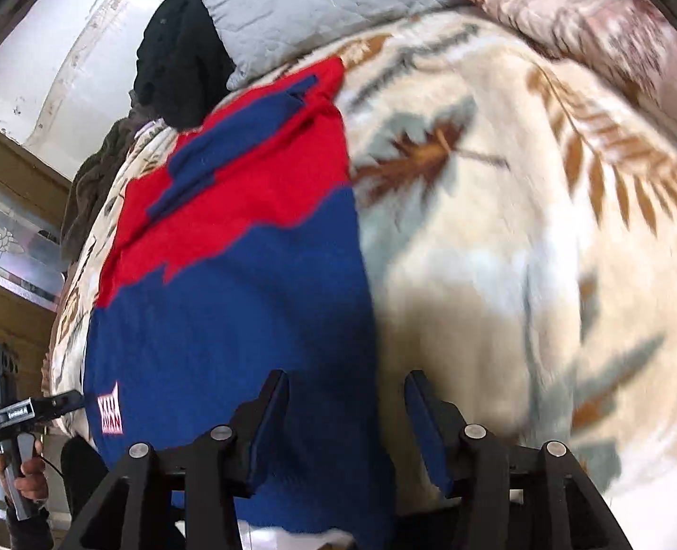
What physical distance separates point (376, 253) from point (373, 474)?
10.5cm

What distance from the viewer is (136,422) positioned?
0.188 metres

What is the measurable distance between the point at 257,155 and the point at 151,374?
0.705ft

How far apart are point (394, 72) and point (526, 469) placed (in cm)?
32.7

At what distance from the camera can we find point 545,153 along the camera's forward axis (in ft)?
0.345

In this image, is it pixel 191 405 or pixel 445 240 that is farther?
pixel 191 405

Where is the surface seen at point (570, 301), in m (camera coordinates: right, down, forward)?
(0.091, 0.008, 0.087)

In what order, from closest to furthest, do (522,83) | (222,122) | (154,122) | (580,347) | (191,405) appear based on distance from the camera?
(580,347) → (522,83) → (191,405) → (222,122) → (154,122)

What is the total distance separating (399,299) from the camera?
0.429 ft

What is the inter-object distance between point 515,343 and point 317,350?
0.294 ft

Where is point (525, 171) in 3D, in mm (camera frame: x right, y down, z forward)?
(90, -52, 115)

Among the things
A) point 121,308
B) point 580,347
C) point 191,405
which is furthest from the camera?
point 121,308

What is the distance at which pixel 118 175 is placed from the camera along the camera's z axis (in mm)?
622

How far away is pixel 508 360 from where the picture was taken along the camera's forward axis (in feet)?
0.321

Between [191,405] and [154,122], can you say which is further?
[154,122]

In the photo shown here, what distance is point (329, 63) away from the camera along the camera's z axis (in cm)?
28.3

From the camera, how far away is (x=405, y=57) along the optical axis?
250 millimetres

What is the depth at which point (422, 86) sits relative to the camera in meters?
0.212

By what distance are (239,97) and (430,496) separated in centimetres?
46.8

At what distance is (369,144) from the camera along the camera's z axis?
0.198 metres

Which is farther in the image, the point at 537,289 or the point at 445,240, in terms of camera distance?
the point at 445,240

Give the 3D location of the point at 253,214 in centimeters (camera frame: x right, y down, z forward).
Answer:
(-6.5, -4.7, 21.5)
